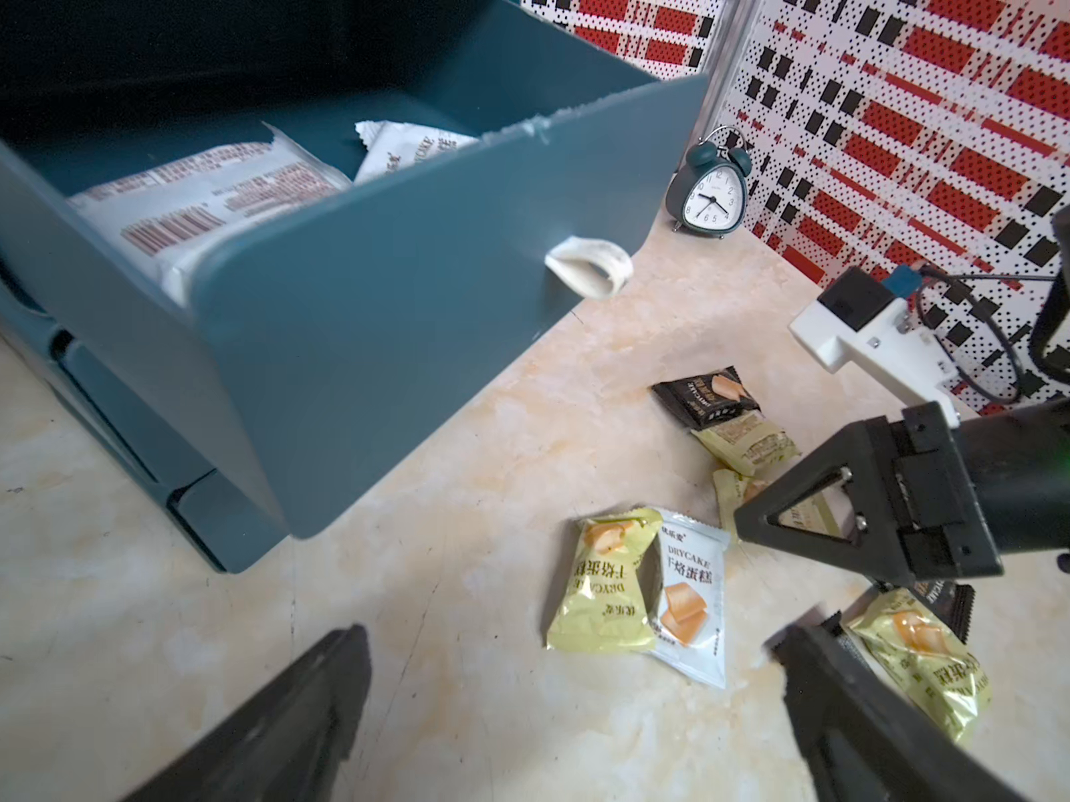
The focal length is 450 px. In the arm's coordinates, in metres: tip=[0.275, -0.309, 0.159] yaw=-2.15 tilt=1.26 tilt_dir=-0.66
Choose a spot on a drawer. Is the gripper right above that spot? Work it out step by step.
Drawer: at (362, 310)
Spot straight below the gripper: (494, 768)
Error right in the image: about -0.047 m
Error up in the image: about 0.032 m
Image right, in the arm's axes = (cos(yaw), sin(yaw)) = (cos(-2.15), sin(-2.15)) = (-0.547, -0.837)
Image up, in the arm's axes = (-sin(yaw), cos(yaw)) = (0.837, -0.547)
Move = error right * image right + error up * image up = -0.047 * (-0.547, -0.837) + 0.032 * (0.837, -0.547) = (0.052, 0.022) m
Goal = tip + move = (0.275, -0.309) + (0.052, 0.022) = (0.327, -0.287) m
Distance to move = sqrt(0.052^2 + 0.022^2) = 0.056 m
Lined up (within 0.02 m)? 0.056 >= 0.02, so no
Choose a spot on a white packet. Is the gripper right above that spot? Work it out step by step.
White packet: at (687, 622)
Spot straight below the gripper: (494, 768)
Error right in the image: about 0.104 m
Error up in the image: about 0.066 m
Image right, in the arm's axes = (cos(yaw), sin(yaw)) = (cos(-2.15), sin(-2.15)) = (-0.547, -0.837)
Image up, in the arm's axes = (-sin(yaw), cos(yaw)) = (0.837, -0.547)
Move = error right * image right + error up * image up = 0.104 * (-0.547, -0.837) + 0.066 * (0.837, -0.547) = (-0.002, -0.123) m
Goal = tip + move = (0.275, -0.309) + (-0.002, -0.123) = (0.273, -0.432) m
Distance to move = sqrt((-0.002)^2 + (-0.123)^2) = 0.123 m
Lined up (within 0.02 m)? 0.123 >= 0.02, so no
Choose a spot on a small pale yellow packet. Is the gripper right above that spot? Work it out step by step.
Small pale yellow packet: at (602, 622)
Spot straight below the gripper: (494, 768)
Error right in the image: about 0.050 m
Error up in the image: about 0.058 m
Image right, in the arm's axes = (cos(yaw), sin(yaw)) = (cos(-2.15), sin(-2.15)) = (-0.547, -0.837)
Image up, in the arm's axes = (-sin(yaw), cos(yaw)) = (0.837, -0.547)
Move = error right * image right + error up * image up = 0.050 * (-0.547, -0.837) + 0.058 * (0.837, -0.547) = (0.021, -0.074) m
Goal = tip + move = (0.275, -0.309) + (0.021, -0.074) = (0.296, -0.383) m
Distance to move = sqrt(0.021^2 + (-0.074)^2) = 0.077 m
Lined up (within 0.02 m)? 0.077 >= 0.02, so no
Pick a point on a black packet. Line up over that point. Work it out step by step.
Black packet: at (701, 408)
Spot straight below the gripper: (494, 768)
Error right in the image: about 0.134 m
Error up in the image: about 0.211 m
Image right, in the arm's axes = (cos(yaw), sin(yaw)) = (cos(-2.15), sin(-2.15)) = (-0.547, -0.837)
Image up, in the arm's axes = (-sin(yaw), cos(yaw)) = (0.837, -0.547)
Move = error right * image right + error up * image up = 0.134 * (-0.547, -0.837) + 0.211 * (0.837, -0.547) = (0.103, -0.228) m
Goal = tip + move = (0.275, -0.309) + (0.103, -0.228) = (0.378, -0.537) m
Distance to move = sqrt(0.103^2 + (-0.228)^2) = 0.250 m
Lined up before moving (within 0.02 m)? 0.250 >= 0.02, so no
